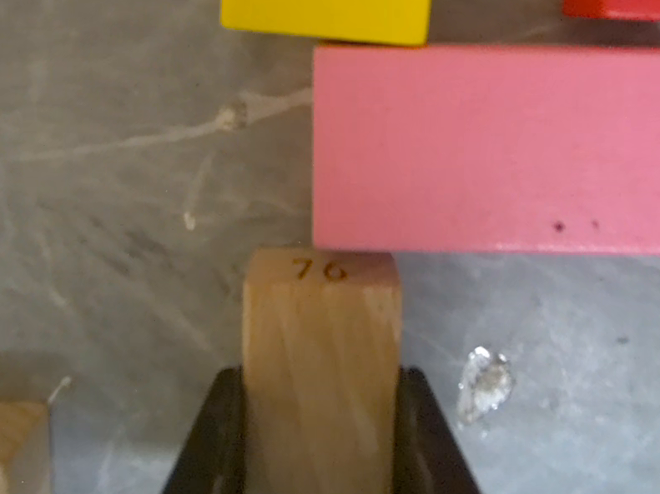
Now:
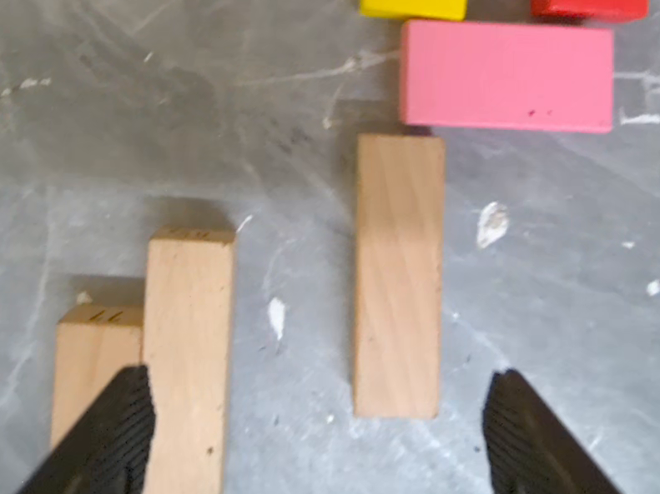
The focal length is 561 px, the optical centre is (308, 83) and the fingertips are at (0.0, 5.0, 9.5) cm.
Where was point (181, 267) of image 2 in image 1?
out of view
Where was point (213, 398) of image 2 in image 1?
out of view
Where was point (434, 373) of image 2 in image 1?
out of view
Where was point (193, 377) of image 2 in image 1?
out of view
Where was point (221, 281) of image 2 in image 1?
out of view
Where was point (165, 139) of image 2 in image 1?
out of view
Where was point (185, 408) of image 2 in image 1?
out of view
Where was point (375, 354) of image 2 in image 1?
out of view
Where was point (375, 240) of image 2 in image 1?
[271, 456]
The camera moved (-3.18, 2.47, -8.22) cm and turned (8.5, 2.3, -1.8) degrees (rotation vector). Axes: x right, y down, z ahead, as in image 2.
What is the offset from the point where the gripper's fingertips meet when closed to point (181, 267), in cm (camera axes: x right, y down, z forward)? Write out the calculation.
In image 1: out of view, so can't triangulate
Depth ≈ 16.1 cm
Right of the camera ≈ -3.7 cm
Down from the camera ≈ 5.0 cm
From the fingertips = (right, down, depth) - fingertips = (-3.7, 5.0, 16.1) - (0.0, 5.0, 9.5) = (-3.7, 0.0, 6.6) cm
If I closed now, would that point be between the fingertips? no
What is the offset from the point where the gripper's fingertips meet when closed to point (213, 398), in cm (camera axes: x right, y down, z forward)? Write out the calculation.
In image 1: out of view, so can't triangulate
Depth ≈ 16.0 cm
Right of the camera ≈ -2.7 cm
Down from the camera ≈ 8.4 cm
From the fingertips = (right, down, depth) - fingertips = (-2.7, 8.4, 16.0) - (0.0, 5.0, 9.5) = (-2.7, 3.4, 6.5) cm
If I closed now, would that point be between the fingertips? no
